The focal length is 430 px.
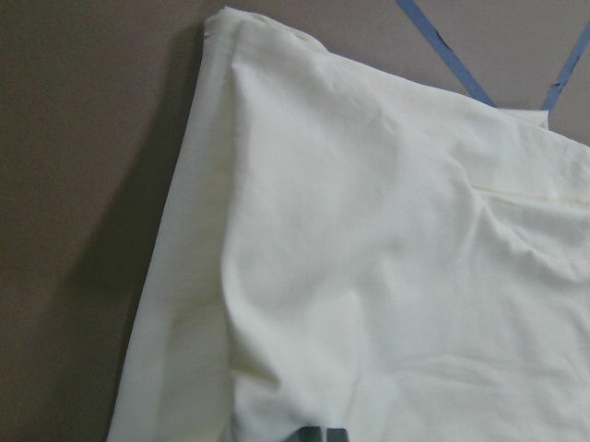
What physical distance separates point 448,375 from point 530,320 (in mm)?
74

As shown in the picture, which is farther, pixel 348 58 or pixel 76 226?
pixel 348 58

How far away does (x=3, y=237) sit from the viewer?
0.552ft

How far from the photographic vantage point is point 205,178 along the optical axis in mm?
188

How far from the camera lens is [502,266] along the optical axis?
267mm

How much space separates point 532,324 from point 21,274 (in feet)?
0.962

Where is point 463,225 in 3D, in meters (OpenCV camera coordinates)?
(0.094, 0.001, 0.241)

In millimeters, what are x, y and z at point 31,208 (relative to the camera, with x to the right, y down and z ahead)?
(-106, -6, 172)

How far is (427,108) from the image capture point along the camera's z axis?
0.242 m

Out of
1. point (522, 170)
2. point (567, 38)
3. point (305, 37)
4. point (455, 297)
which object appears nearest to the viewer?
point (305, 37)

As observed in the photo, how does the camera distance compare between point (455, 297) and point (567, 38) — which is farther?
point (567, 38)

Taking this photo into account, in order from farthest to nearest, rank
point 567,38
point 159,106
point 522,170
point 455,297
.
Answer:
point 567,38 > point 522,170 > point 455,297 > point 159,106

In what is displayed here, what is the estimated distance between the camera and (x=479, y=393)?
26.6 centimetres

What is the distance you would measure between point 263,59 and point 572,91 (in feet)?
0.820

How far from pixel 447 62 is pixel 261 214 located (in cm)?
16.5

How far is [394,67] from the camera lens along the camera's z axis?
0.243 metres

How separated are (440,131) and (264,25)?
11.8 cm

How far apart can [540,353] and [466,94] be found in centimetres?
17.9

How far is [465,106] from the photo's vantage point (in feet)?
0.835

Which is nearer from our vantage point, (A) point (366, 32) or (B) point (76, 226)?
(B) point (76, 226)

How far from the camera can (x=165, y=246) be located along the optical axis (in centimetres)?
18.8

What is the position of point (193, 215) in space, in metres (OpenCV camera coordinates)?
(-0.045, -0.004, 0.188)

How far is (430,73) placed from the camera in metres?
0.254
